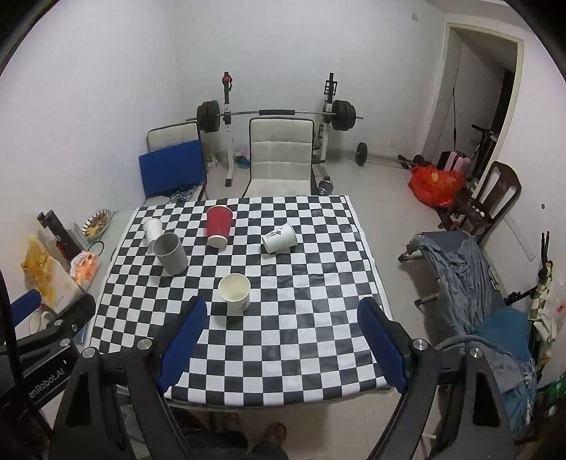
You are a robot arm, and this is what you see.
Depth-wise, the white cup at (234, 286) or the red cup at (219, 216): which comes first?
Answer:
the white cup
